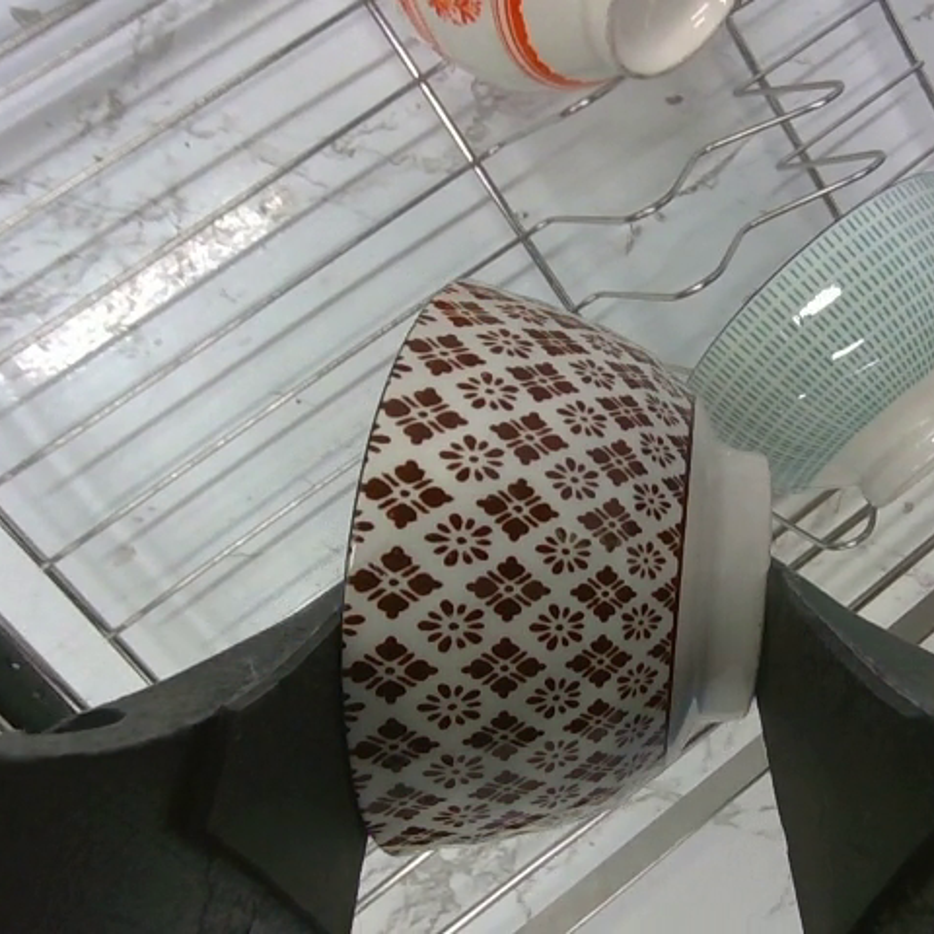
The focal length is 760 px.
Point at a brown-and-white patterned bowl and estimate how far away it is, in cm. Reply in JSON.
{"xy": [557, 555], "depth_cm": 10.8}
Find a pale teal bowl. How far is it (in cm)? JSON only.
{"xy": [843, 374], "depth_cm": 19.6}
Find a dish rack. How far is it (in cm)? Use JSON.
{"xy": [107, 312], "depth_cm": 26.2}
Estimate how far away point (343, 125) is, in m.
0.272
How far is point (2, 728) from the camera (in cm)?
26.4
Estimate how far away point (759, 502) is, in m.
0.133
